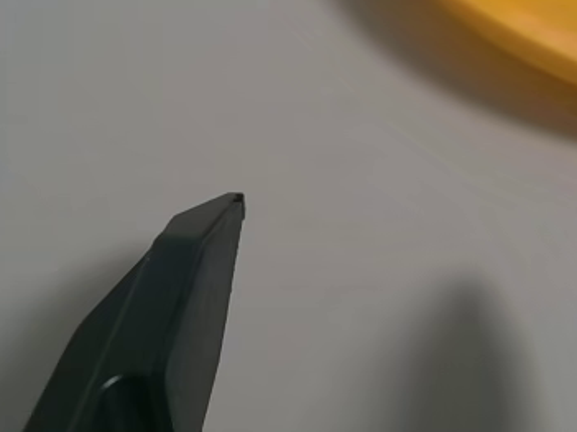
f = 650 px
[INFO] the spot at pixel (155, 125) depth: 17.9 cm
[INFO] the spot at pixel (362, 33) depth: 19.9 cm
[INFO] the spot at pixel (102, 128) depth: 17.9 cm
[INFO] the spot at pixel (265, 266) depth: 15.2 cm
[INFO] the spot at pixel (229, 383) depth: 13.7 cm
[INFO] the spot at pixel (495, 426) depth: 12.8 cm
